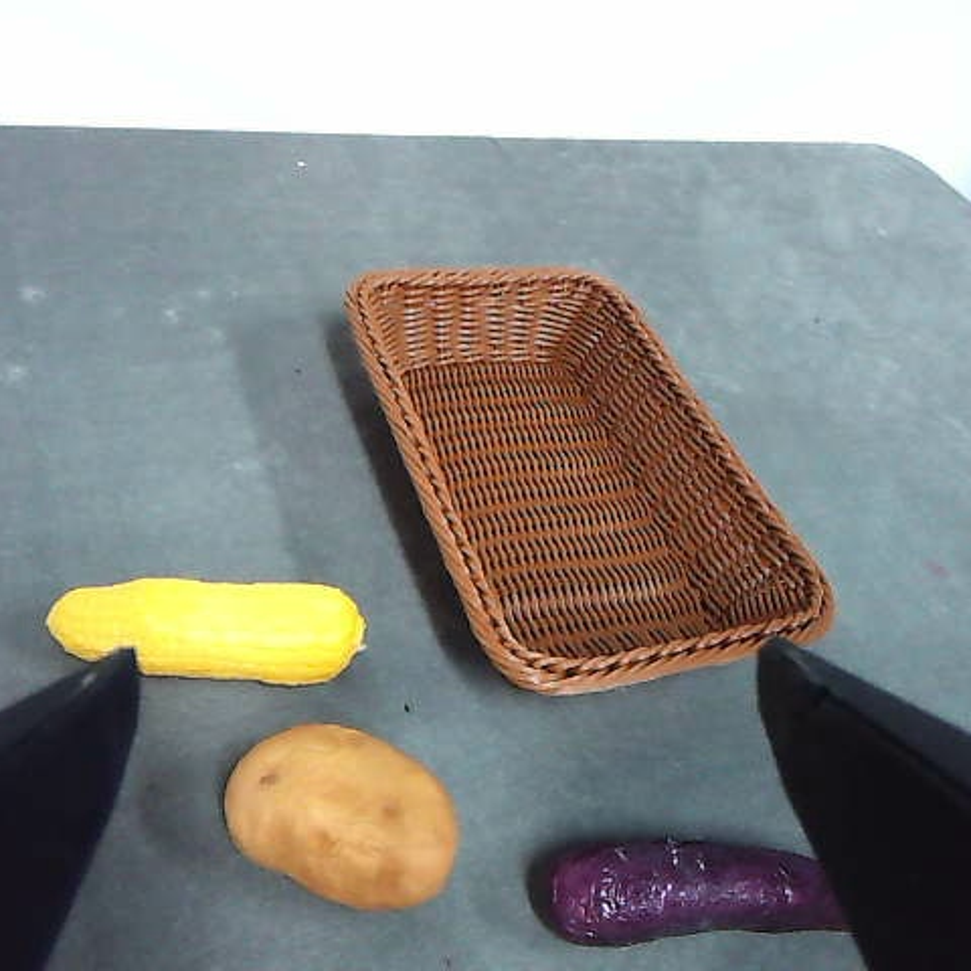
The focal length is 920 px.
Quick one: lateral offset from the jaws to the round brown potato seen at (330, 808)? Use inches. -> Estimate: 1.8 in left.
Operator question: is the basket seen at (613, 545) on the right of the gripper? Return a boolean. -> true
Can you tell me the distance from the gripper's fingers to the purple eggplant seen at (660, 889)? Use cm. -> roughly 28.7 cm
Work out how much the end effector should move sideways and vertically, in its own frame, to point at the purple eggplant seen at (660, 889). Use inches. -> To center the purple eggplant seen at (660, 889) on the tool axis, the gripper moves 3.3 in right and 8.3 in down.
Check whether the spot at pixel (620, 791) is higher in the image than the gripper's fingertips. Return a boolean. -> False.
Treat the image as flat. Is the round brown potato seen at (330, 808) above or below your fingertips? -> In the image, the round brown potato seen at (330, 808) is below the fingertips.
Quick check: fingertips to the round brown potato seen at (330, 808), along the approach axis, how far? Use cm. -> The round brown potato seen at (330, 808) is 16.4 cm ahead.
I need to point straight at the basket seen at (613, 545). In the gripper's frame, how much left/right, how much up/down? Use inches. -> The in-plane displacement from the gripper axis to the basket seen at (613, 545) amounts to 3.7 in right and 5.9 in down.
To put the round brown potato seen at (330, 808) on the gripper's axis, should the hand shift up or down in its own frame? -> For pointing at the round brown potato seen at (330, 808), the required vertical shift in the tool frame is down.
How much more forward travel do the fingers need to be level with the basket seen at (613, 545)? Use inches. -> Roughly 14.9 in ahead of the tips.
